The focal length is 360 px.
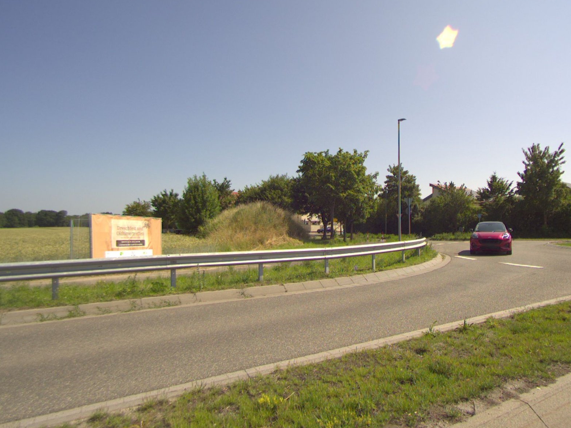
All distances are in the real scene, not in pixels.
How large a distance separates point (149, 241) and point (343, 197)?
19.5m

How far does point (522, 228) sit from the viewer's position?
43.1m

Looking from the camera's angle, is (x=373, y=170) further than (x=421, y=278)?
Yes

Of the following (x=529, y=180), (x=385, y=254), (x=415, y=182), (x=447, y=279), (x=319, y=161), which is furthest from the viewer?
(x=415, y=182)

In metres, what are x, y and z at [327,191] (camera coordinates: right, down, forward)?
(3.62, -1.86, 30.86)

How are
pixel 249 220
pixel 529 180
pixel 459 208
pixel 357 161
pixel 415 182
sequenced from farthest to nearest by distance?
1. pixel 415 182
2. pixel 459 208
3. pixel 529 180
4. pixel 357 161
5. pixel 249 220

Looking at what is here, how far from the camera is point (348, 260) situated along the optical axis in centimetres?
1248

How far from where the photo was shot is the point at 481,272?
9.96 m

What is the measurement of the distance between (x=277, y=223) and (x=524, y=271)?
18.7m

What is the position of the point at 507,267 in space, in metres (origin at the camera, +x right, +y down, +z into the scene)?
(6.89, 1.61, 10.73)

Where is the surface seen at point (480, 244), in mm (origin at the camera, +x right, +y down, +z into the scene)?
(9303, 1401, 16536)

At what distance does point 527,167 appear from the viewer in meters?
40.3

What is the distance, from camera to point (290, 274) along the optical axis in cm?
927

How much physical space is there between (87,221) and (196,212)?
30.4 meters

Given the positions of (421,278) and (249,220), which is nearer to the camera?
(421,278)

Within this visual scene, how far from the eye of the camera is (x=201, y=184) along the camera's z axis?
43.3 m

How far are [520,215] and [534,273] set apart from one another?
4103 cm

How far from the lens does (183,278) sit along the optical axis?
986 centimetres

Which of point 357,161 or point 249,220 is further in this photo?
point 357,161

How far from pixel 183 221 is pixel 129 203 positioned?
33185 millimetres

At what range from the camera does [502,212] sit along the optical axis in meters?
44.0

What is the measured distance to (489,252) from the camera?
15.2m

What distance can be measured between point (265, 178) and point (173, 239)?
32.9m
